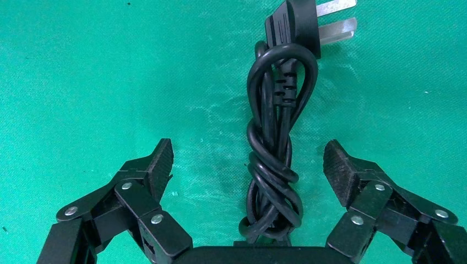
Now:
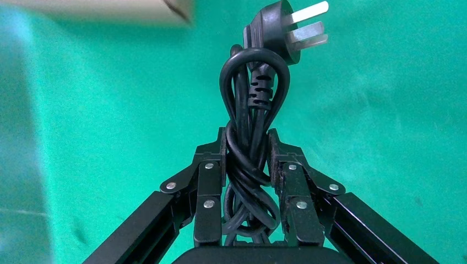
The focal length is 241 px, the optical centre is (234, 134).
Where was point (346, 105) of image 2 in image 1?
hidden
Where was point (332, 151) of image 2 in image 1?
hidden
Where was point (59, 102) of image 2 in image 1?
out of view
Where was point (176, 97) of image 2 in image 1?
[35, 20]
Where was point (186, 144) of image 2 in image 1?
[60, 97]
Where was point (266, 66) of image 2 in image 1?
moved
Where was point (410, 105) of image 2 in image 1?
[383, 39]
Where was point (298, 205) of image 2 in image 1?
on the gripper
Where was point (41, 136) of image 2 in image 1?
out of view
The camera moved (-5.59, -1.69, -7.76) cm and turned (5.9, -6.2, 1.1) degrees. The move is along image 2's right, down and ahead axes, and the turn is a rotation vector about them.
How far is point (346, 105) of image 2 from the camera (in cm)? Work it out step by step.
In image 1: hidden, so can't triangulate
Estimated depth ≈ 22.3 cm
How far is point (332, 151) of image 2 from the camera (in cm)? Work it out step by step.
In image 1: hidden, so can't triangulate
Estimated depth ≈ 23.3 cm
